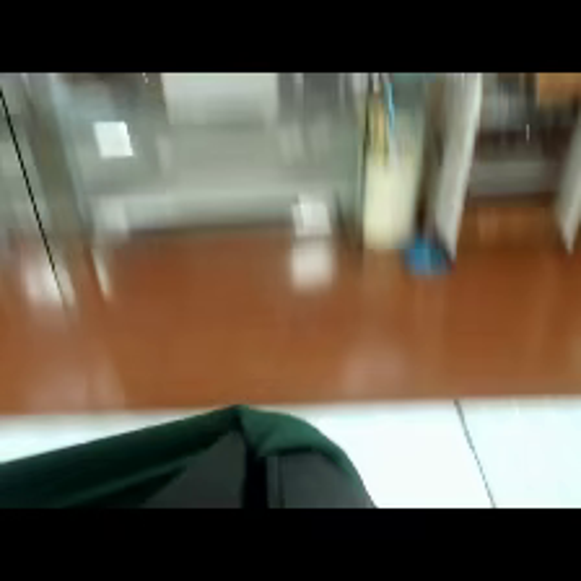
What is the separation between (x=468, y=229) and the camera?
1.194 m

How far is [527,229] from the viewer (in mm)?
1195

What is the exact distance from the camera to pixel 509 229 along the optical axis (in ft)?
3.912
